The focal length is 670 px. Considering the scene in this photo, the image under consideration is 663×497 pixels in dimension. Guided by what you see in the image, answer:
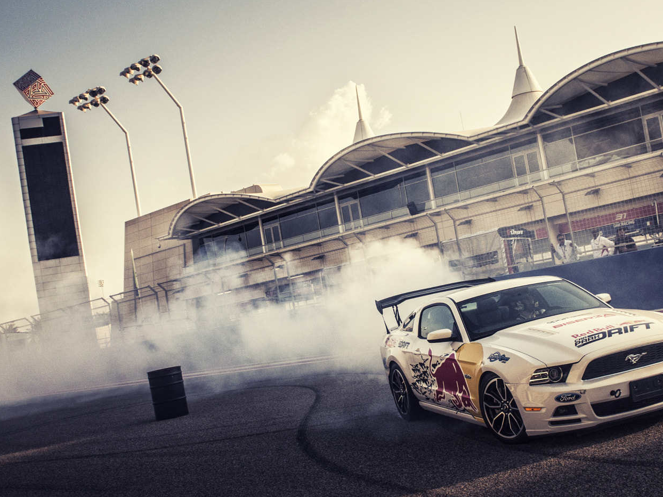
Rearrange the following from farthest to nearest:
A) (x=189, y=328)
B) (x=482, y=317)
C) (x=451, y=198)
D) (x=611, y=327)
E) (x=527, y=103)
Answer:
(x=527, y=103) > (x=451, y=198) > (x=189, y=328) > (x=482, y=317) > (x=611, y=327)

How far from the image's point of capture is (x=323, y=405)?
9451mm

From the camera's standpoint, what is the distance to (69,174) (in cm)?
5885

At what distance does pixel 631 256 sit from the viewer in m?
14.8

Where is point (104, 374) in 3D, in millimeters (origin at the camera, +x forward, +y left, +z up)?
(27988, 9468, -5258)

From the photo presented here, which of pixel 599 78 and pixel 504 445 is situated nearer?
pixel 504 445

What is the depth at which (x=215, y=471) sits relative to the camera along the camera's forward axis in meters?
6.73

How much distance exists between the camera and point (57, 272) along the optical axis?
5823cm

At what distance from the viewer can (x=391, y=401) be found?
29.4ft

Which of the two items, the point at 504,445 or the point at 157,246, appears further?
the point at 157,246

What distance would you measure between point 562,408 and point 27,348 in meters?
33.8

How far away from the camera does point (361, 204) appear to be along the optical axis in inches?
1590

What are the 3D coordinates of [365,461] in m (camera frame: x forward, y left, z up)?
(6.02, -0.30, -1.89)

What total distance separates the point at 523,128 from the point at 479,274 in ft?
48.6

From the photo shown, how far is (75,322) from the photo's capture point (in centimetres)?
3385

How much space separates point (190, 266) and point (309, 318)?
28.3 metres

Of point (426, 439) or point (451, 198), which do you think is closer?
point (426, 439)

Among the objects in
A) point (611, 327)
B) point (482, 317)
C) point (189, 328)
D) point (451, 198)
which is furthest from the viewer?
point (451, 198)

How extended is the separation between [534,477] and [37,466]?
657cm

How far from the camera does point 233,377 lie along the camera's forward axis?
55.2 feet

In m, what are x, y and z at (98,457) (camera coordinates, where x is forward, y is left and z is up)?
(8.60, 2.98, -2.66)

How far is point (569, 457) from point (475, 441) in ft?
3.92

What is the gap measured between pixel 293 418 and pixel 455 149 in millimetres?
27904
